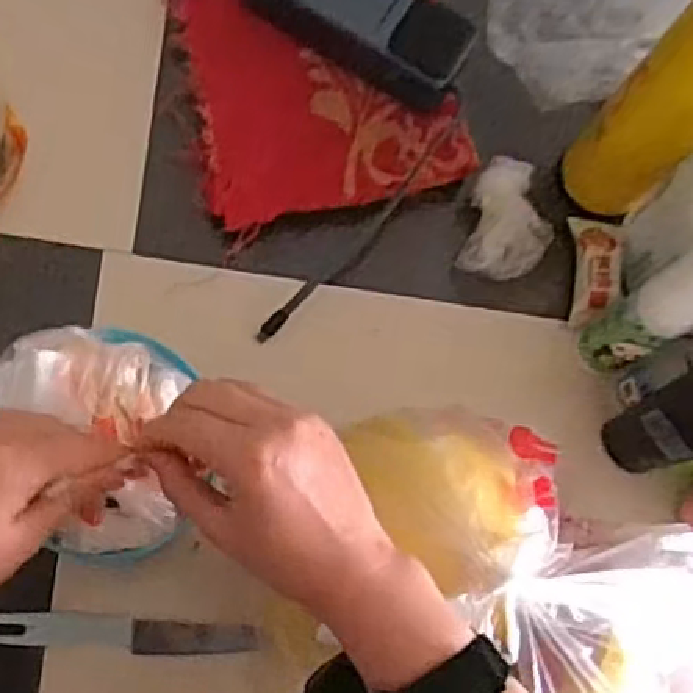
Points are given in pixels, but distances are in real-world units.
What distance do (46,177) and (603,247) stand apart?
0.384 meters

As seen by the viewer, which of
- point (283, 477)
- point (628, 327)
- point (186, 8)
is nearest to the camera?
point (283, 477)

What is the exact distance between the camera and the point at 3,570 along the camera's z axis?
355 millimetres

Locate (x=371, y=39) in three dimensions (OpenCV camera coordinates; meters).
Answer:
(0.011, -0.190, 0.633)

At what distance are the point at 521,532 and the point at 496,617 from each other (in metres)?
0.046

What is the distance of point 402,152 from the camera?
65.3 cm

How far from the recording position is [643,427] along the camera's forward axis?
58.8 centimetres

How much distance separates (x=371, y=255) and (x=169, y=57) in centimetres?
19.7

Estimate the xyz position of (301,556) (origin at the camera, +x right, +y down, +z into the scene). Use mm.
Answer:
(-19, 87, 354)

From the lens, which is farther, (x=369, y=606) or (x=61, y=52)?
(x=61, y=52)

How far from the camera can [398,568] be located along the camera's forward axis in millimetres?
367

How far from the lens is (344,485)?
382 mm

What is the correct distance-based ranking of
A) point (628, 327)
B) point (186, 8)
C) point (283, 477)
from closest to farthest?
1. point (283, 477)
2. point (628, 327)
3. point (186, 8)

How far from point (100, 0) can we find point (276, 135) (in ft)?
0.476

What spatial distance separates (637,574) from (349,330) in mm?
256

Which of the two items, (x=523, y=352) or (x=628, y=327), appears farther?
(x=523, y=352)

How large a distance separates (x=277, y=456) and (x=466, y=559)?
12.9cm

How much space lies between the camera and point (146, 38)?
0.648 meters

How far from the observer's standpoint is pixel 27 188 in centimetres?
61.0

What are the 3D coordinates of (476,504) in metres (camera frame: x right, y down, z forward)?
(0.063, 0.080, 0.438)

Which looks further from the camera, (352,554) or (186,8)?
(186,8)

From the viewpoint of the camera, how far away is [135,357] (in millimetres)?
450

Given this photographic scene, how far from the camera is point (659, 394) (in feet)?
1.875
